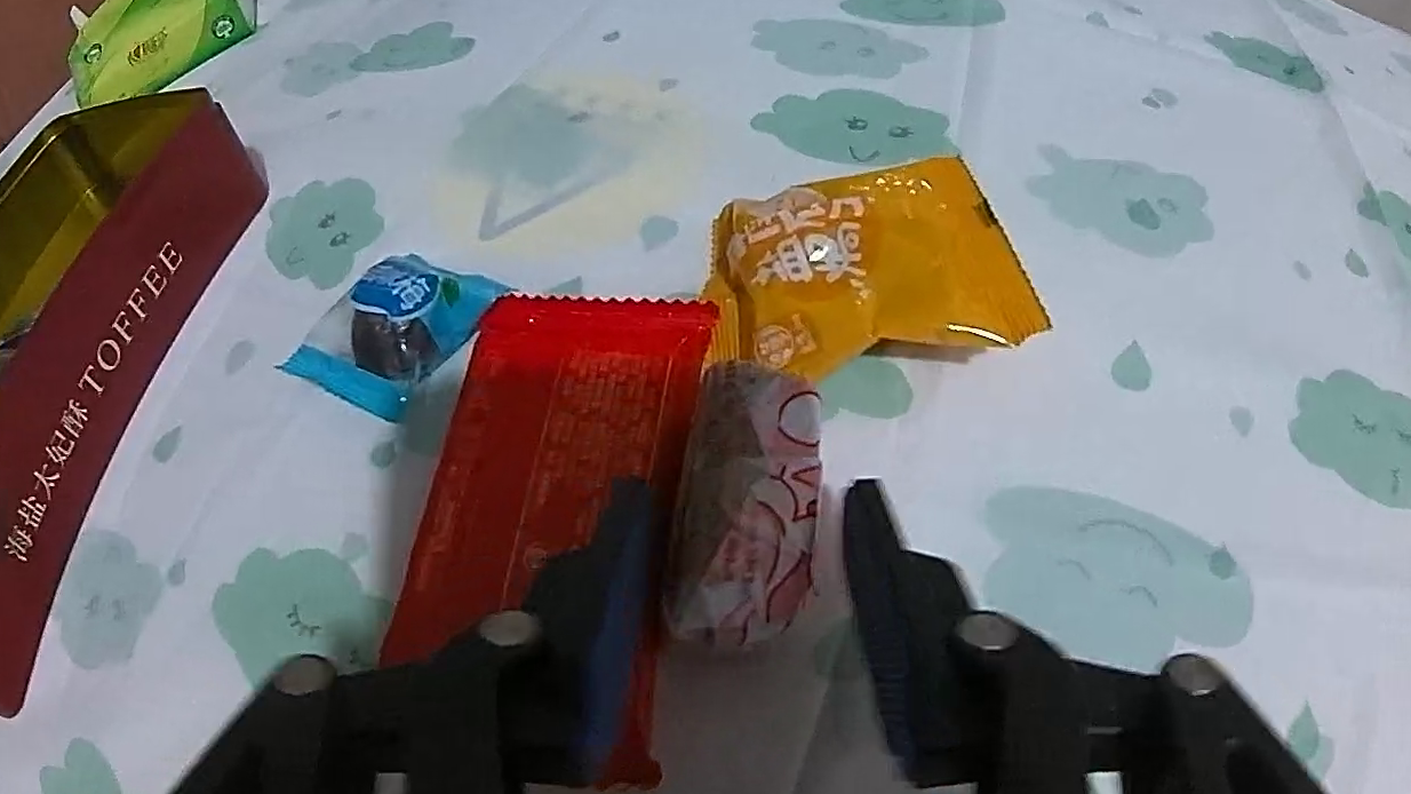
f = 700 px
<question>Would a person carrying the red packet at (576, 394) over to the green tissue pack have to move it toward the right or the left side of the photo?</question>
<answer>left</answer>
<question>As the image shows it, is the red packet at (576, 394) left or right of the yellow snack packet at (824, 269)?</question>
<answer>left</answer>
<question>Which direction in the image, down or up, should the red packet at (576, 394) be moved toward the yellow snack packet at (824, 269)?</question>
<answer>up</answer>
<question>Measured from the green tissue pack, is the red packet at (576, 394) up or down in the camera frame?</question>
<answer>down</answer>
<question>Would carrying the red packet at (576, 394) to the green tissue pack move it farther from the camera or closer to the camera?</question>
<answer>farther</answer>
<question>To end up at the yellow snack packet at (824, 269), does the green tissue pack have to move farther from the camera or closer to it?</question>
<answer>closer</answer>
